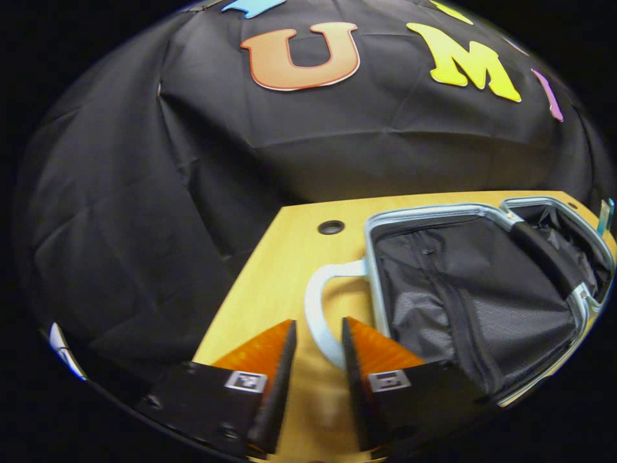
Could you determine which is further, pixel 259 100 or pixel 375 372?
pixel 259 100

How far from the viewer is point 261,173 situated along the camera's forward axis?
18.26 inches

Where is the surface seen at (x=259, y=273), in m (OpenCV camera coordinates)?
(-0.074, 0.072, 0.296)

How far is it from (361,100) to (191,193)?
18.34 inches

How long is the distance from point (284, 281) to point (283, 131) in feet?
1.151

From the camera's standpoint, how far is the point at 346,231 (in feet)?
1.177

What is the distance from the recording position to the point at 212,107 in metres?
0.364

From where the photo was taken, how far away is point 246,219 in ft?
1.751

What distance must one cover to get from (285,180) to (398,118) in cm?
30.9

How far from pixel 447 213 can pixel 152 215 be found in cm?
56.0

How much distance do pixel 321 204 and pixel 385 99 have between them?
0.321 metres

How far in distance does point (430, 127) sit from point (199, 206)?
610 millimetres

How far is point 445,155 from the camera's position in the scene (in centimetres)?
37.5

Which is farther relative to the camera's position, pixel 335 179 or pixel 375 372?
pixel 335 179

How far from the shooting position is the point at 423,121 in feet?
1.115

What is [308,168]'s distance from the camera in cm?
44.6

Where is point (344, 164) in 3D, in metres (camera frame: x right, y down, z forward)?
(0.078, -0.172, 0.431)

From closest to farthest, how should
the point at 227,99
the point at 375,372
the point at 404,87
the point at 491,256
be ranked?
the point at 375,372
the point at 491,256
the point at 404,87
the point at 227,99

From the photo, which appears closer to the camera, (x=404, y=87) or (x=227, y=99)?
(x=404, y=87)

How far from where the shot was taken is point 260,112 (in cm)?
37.5

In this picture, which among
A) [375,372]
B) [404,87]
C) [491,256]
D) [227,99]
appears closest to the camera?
[375,372]

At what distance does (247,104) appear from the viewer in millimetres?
363

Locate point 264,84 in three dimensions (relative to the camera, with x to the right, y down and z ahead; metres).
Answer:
(-0.107, -0.371, 0.334)
